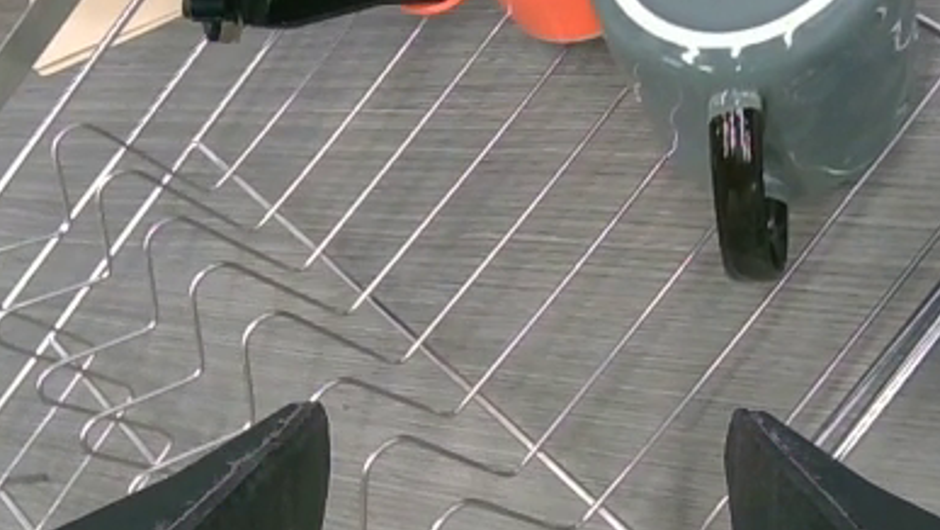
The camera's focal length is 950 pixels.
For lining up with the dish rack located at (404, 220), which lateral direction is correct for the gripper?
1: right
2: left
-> 2
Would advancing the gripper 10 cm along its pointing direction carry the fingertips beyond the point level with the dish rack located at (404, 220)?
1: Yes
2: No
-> 2
